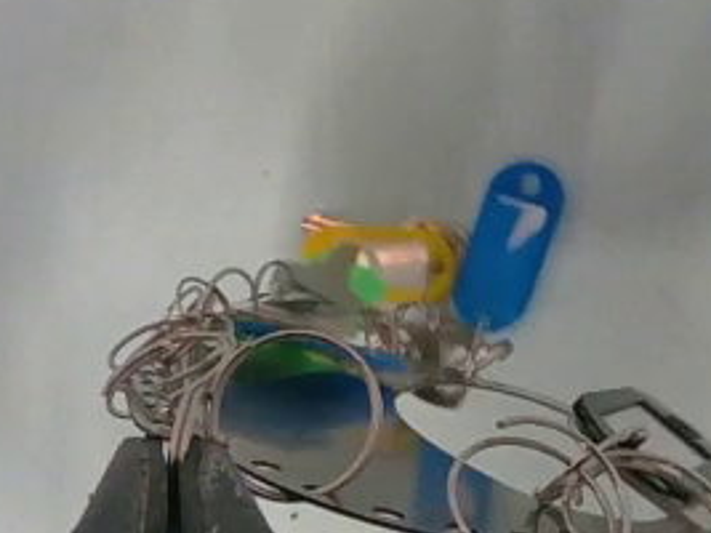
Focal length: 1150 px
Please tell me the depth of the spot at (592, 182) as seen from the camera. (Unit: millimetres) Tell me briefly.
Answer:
The spot at (592, 182) appears at a camera distance of 321 millimetres.
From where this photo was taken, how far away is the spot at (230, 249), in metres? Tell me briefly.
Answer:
The spot at (230, 249) has a depth from the camera of 0.370 metres.
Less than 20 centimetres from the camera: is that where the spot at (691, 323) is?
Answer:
no
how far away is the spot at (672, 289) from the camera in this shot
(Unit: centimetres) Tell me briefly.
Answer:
From where the picture was taken, the spot at (672, 289) is about 31.2 centimetres away.
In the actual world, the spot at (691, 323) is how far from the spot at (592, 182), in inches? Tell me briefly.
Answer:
The spot at (691, 323) and the spot at (592, 182) sit about 1.8 inches from each other.
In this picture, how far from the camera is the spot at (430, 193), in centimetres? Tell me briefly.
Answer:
From where the picture was taken, the spot at (430, 193) is about 34.1 centimetres away.
